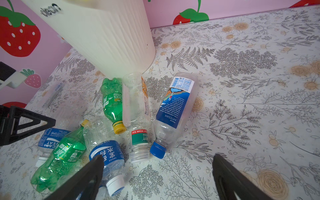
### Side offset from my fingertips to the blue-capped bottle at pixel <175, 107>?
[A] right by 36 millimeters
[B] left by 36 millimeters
[A] right by 36 millimeters

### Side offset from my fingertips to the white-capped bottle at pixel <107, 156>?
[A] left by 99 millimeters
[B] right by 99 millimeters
[A] left by 99 millimeters

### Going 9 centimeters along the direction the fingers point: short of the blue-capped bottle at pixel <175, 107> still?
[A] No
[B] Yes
[B] Yes

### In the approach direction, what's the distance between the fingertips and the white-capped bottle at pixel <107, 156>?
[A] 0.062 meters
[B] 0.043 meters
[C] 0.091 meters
[C] 0.091 meters

